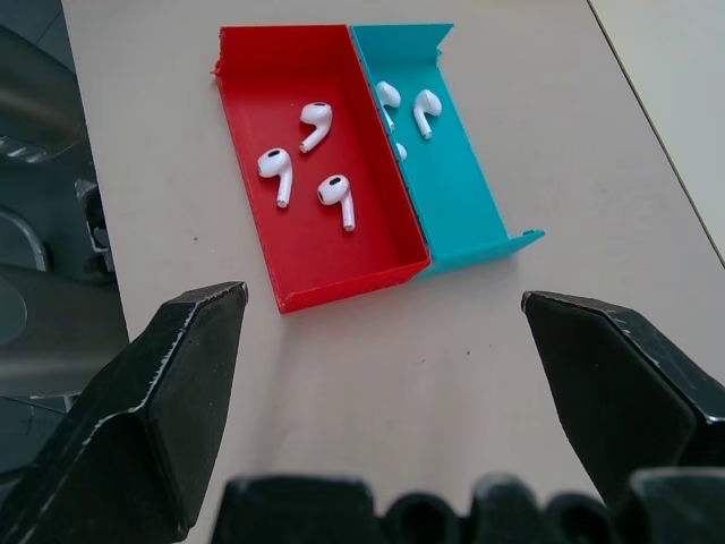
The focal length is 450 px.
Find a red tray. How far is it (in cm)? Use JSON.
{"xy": [273, 70], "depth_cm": 25.9}
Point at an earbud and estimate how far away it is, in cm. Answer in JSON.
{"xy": [318, 112], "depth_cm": 24.9}
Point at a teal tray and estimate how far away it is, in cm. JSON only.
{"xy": [465, 229], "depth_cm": 26.1}
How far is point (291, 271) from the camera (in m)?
0.226
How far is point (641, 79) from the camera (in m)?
0.360
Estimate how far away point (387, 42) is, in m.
0.271
